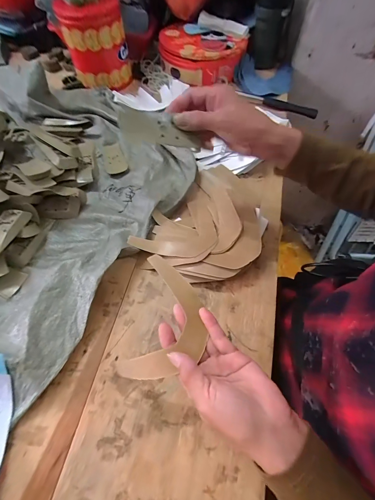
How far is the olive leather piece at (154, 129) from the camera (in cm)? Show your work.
Edges: (118, 124), (198, 138)
Real size ≈ 9.9 cm
Apparent size = √((198 − 118)² + (138 − 124)²) = 81 px
Focal length ≈ 250 px
Distance = focal length × real size ÷ apparent size = 250 × 9.9 ÷ 81 = 30.6 cm
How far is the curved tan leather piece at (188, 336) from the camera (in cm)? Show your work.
Edges: (164, 259), (130, 379)
Real size ≈ 14.8 cm
Apparent size = √((164 − 130)² + (379 − 259)²) = 125 px
Distance = focal length × real size ÷ apparent size = 250 × 14.8 ÷ 125 = 29.6 cm
